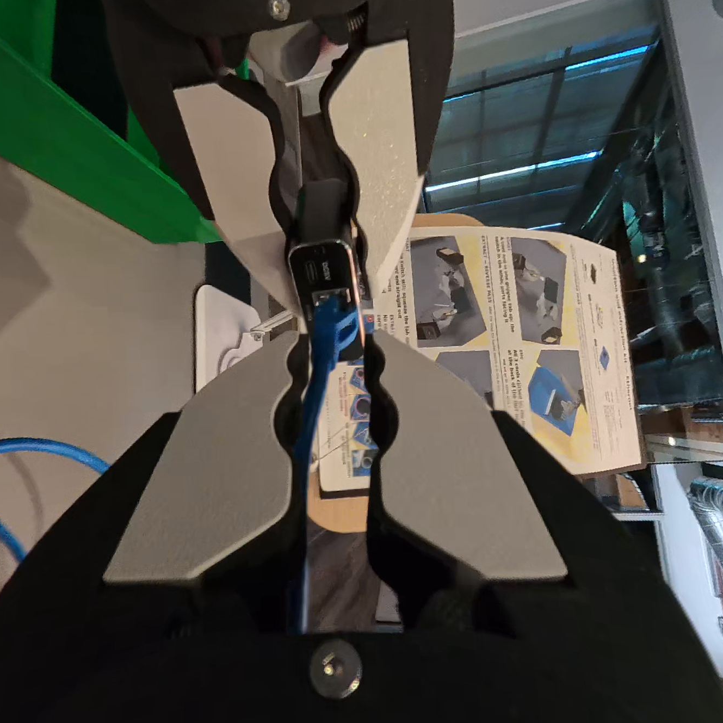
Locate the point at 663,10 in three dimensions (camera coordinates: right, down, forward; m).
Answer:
(1.823, -2.125, 2.761)

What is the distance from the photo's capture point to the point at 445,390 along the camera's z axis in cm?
10.3

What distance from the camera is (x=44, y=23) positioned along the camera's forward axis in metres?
0.332

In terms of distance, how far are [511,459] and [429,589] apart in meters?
0.029

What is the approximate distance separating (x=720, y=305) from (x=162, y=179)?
306.6 cm

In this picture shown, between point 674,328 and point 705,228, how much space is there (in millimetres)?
1715

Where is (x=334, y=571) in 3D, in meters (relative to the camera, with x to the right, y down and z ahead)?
(-0.199, 1.504, 3.110)

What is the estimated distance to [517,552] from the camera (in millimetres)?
68

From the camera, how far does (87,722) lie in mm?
44

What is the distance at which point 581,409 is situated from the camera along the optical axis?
510mm

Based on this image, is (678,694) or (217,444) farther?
(217,444)

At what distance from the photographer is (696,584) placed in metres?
3.428

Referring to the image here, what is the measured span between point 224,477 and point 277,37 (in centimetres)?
13.8

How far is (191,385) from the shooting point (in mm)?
481

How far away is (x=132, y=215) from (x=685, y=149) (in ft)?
10.977

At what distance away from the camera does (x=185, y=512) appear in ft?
0.235

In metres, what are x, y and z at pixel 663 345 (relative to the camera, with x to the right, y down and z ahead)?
(2.777, -0.137, 4.183)

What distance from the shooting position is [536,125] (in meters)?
4.659
